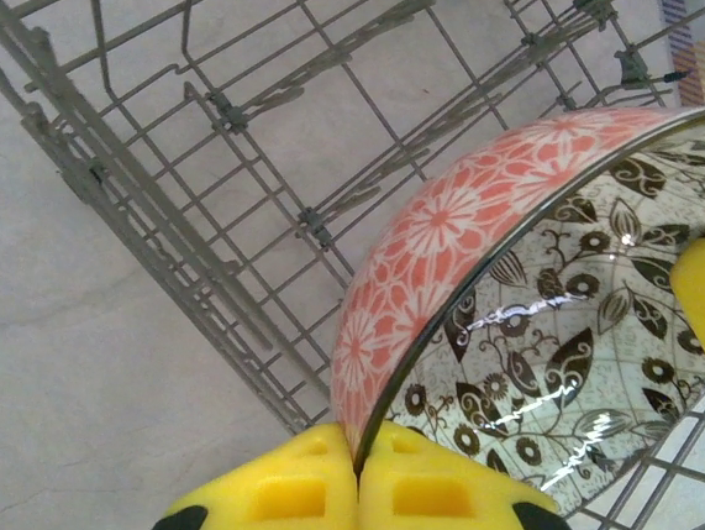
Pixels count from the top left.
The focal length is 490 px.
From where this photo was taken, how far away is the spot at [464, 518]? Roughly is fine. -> about 6 cm
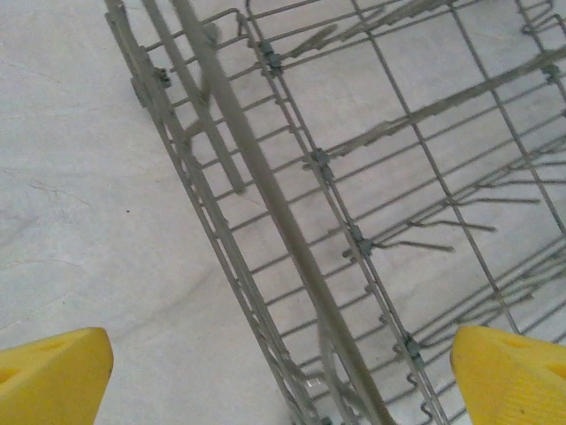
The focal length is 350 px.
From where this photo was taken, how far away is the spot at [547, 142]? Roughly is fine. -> about 42 cm
